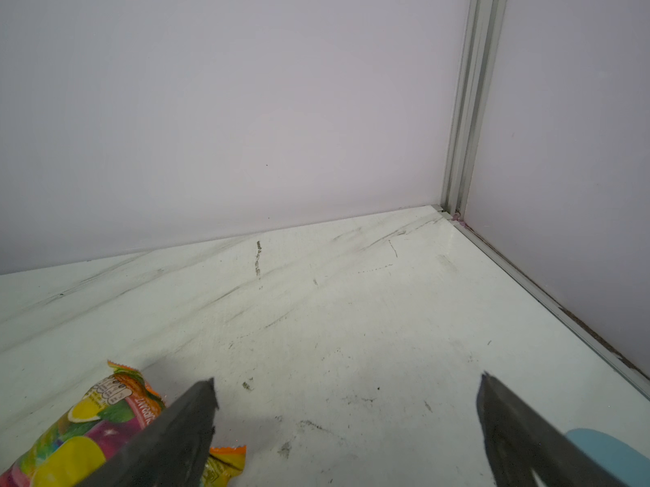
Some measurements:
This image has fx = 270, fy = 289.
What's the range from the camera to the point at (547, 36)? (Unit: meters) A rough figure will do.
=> 0.28 m
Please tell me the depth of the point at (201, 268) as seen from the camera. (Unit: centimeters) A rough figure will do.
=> 35 cm
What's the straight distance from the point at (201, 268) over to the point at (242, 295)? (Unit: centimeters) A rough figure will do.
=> 8 cm
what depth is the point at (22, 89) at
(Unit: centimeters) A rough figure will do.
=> 31 cm
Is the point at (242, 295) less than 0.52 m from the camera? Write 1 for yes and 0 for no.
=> 1
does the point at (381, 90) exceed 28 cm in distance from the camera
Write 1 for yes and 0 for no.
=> 1
